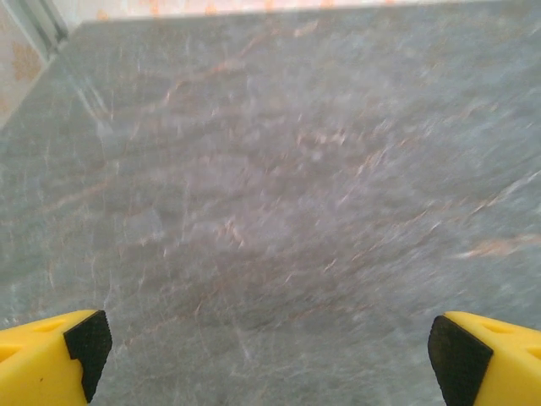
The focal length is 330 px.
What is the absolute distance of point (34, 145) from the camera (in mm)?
281

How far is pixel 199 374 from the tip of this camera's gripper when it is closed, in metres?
0.096

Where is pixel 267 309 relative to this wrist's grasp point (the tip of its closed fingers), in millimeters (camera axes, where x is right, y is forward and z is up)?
(-1, 90, -24)

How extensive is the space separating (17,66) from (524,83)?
1.756 ft

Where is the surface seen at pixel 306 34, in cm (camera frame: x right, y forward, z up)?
(4.2, 35.0, 17.9)

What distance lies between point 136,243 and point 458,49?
0.332 metres

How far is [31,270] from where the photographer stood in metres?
0.210

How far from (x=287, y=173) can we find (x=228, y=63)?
0.156 m

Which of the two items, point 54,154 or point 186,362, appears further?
point 54,154

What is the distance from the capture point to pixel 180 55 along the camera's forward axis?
34.6 centimetres

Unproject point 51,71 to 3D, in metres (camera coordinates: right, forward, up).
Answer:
(-0.228, 0.350, 0.141)

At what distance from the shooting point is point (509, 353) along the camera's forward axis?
66 mm

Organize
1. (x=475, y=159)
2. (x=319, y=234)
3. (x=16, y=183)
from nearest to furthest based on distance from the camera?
(x=319, y=234)
(x=475, y=159)
(x=16, y=183)

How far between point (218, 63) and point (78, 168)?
167 mm

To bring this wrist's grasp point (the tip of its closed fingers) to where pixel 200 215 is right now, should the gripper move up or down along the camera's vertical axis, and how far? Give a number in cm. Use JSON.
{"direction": "up", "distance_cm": 2.7}

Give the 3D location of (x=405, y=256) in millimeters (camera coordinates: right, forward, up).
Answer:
(82, 195, -31)

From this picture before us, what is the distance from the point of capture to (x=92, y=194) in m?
0.243

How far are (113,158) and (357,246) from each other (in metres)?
0.197

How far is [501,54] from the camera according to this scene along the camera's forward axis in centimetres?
30.2

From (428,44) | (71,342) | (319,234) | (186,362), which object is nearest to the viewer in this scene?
(71,342)

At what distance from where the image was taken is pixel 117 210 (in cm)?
23.3

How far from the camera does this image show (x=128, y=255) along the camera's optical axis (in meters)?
0.211

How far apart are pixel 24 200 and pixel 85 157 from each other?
54 mm

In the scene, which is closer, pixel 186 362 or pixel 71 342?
pixel 71 342

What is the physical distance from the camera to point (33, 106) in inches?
12.40

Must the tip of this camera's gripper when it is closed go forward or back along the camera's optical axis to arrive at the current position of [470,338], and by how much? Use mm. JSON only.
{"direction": "back", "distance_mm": 17}

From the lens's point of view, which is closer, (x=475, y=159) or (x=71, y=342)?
(x=71, y=342)
